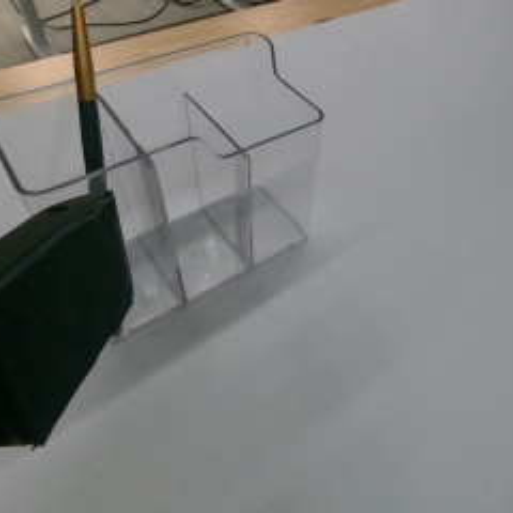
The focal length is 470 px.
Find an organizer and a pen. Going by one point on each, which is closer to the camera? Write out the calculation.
Organizer: pixel (210, 127), depth ≈ 21.7 cm
Pen: pixel (88, 112), depth ≈ 19.0 cm
Comparison: 19.0 < 21.7
Closer to the camera: pen
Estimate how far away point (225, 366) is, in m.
0.224
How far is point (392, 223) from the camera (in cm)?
29.5
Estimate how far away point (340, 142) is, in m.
0.343
